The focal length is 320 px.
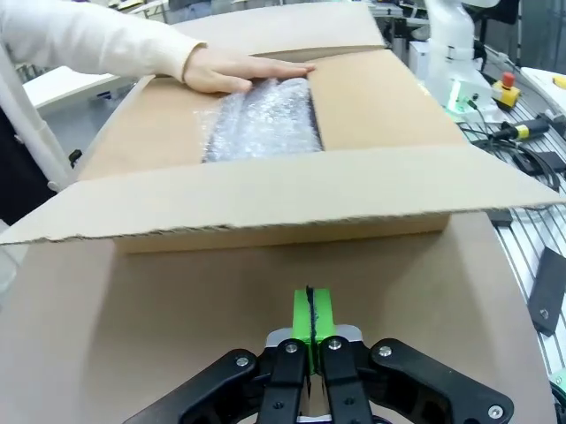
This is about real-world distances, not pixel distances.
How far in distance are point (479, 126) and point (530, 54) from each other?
3.063 metres

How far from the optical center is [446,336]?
229mm

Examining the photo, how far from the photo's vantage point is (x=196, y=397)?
0.081 m

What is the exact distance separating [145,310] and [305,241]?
17.1 centimetres

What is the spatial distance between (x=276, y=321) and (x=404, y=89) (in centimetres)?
26.2

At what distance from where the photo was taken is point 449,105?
26.80 inches

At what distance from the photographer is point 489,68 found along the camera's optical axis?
2.641m

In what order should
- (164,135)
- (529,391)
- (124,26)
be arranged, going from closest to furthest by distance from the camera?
(529,391) → (164,135) → (124,26)

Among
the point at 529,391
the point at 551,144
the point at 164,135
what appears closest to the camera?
the point at 529,391

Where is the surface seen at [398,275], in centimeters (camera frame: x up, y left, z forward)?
(-5.4, -10.7, 27.7)

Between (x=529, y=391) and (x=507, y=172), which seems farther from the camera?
(x=529, y=391)

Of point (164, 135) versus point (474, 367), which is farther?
point (164, 135)

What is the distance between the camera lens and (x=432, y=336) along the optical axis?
0.231 m

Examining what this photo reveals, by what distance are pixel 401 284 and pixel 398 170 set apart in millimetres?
138

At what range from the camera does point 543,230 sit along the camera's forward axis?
0.441 meters

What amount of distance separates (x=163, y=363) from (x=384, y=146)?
0.255 m

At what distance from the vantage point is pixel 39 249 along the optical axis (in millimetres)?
353

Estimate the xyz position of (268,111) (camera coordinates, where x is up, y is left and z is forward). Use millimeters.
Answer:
(103, 12, 307)

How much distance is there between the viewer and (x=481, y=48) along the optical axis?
1.612m

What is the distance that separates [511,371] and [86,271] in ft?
1.439

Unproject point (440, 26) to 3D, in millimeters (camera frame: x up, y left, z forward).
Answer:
(430, -363, 575)

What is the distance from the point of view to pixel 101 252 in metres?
0.338

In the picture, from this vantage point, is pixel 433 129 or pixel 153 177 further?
pixel 433 129
